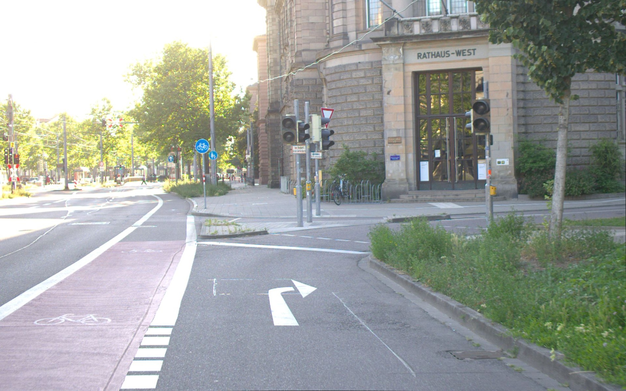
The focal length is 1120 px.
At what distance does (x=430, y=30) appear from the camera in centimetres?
4700

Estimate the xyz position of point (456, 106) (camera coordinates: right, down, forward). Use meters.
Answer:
(7.42, -4.33, 57.00)

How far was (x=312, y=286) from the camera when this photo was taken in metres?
15.9

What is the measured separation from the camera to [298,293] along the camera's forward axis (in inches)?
585

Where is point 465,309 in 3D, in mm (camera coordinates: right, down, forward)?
(1661, 1263, 12033)

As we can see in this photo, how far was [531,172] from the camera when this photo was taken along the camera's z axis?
151 feet

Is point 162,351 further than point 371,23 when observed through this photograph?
No

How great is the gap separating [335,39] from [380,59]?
27.0ft

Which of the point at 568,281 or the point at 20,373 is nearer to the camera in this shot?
the point at 20,373

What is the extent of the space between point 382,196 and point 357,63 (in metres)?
6.18

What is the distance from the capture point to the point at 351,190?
4631cm

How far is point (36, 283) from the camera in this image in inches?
642

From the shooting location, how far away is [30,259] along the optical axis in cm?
2087

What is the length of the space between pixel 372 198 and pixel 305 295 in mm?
34045

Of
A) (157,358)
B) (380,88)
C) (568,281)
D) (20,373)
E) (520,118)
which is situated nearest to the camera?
(20,373)

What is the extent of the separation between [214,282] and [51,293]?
8.29ft

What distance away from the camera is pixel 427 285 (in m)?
14.5

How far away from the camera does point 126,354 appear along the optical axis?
9.66m

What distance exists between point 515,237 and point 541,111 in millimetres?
31157

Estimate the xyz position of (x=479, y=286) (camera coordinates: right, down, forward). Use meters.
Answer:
(1.89, 1.06, 12.52)

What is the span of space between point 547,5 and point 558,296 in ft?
18.4

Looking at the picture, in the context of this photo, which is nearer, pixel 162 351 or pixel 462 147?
pixel 162 351

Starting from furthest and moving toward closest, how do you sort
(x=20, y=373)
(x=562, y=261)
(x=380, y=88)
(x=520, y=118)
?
(x=380, y=88), (x=520, y=118), (x=562, y=261), (x=20, y=373)
